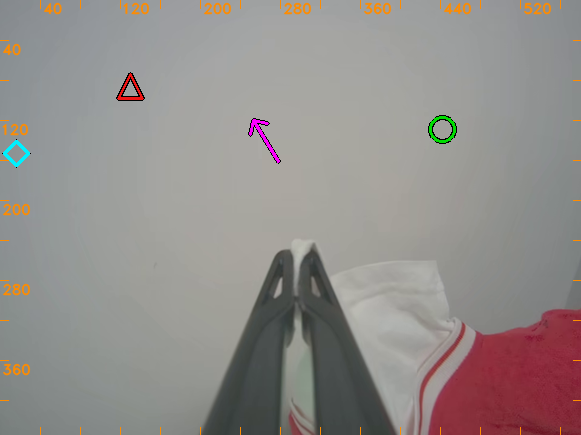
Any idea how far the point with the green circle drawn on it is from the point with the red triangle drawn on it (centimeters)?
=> 41.1
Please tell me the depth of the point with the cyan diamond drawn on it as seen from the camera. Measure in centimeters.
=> 32.3
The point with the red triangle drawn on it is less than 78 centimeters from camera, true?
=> yes
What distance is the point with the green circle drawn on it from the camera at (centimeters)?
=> 42.9
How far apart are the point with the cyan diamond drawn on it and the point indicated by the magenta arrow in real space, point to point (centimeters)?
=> 26.2
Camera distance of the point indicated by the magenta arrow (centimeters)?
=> 36.6
